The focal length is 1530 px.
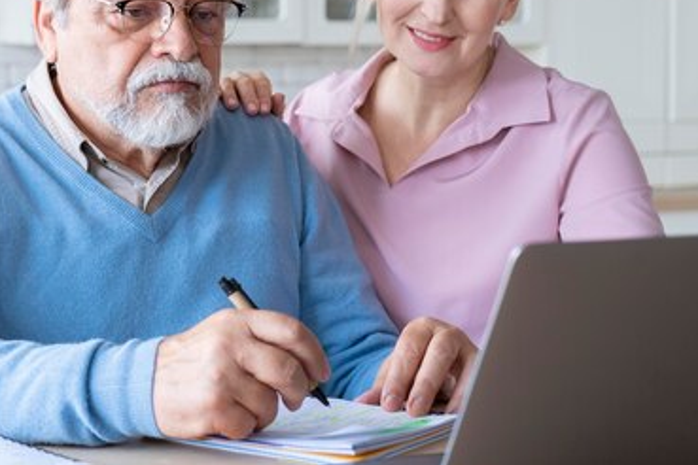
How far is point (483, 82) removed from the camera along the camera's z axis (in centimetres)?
258

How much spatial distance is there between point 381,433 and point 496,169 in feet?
3.01

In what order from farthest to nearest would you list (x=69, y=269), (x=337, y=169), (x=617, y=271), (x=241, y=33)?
(x=241, y=33) > (x=337, y=169) > (x=69, y=269) > (x=617, y=271)

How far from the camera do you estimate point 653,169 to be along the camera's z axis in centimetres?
535

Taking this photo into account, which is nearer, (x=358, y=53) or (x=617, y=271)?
(x=617, y=271)

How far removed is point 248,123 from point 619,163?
0.59 m

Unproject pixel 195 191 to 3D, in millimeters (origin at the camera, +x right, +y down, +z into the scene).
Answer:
(-218, -58, 2181)

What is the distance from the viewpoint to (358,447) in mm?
1611

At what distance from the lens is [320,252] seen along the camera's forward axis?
7.54 feet

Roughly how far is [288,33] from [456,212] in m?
2.36

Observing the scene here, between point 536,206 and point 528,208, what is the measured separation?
0.01m

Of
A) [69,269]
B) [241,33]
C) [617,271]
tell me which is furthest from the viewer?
[241,33]

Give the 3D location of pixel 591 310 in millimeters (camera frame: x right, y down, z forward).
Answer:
(184, 59, 1180)

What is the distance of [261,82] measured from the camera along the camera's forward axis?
247 centimetres

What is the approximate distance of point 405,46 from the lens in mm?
2507

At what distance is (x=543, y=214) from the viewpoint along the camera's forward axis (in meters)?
2.46

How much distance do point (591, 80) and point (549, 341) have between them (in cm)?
417

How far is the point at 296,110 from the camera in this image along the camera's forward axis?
269 centimetres

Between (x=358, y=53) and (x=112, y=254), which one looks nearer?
(x=112, y=254)

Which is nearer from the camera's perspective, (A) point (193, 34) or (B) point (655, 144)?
(A) point (193, 34)

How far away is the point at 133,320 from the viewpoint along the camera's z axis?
6.78 feet

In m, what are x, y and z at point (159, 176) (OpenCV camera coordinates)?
(-0.27, -0.08, 2.16)

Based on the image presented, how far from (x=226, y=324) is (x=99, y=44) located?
26.6 inches
